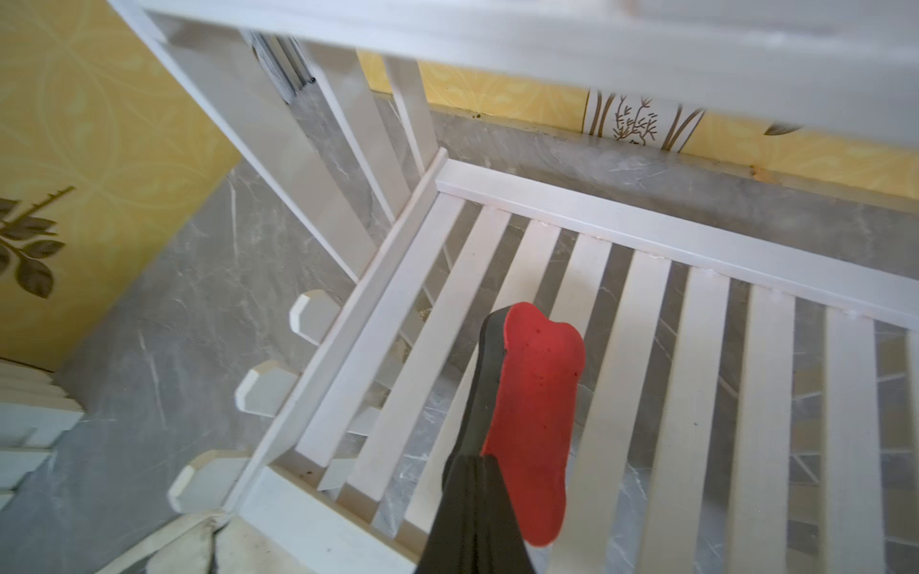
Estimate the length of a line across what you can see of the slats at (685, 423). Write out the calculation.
True size: about 2.1 cm
Edge pixels: (661, 420), (711, 427)
Size in the image = sqrt((711 - 661)^2 + (427 - 420)^2) = 50 px
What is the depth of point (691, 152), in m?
0.398
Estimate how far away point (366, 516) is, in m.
0.142
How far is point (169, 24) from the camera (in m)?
0.078
